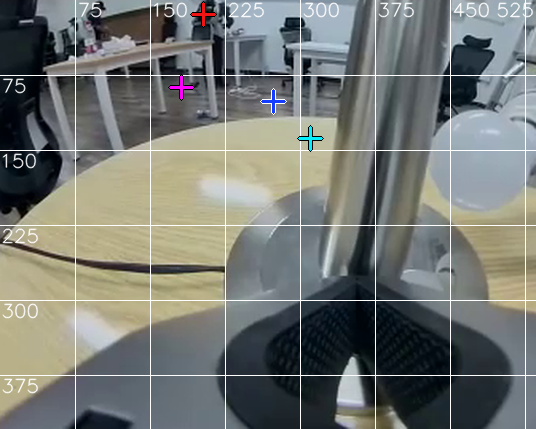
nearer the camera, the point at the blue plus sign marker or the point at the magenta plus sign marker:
point at the blue plus sign marker
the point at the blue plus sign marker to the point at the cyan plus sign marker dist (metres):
2.7
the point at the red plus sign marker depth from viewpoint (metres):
2.7
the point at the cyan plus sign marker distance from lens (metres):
0.3
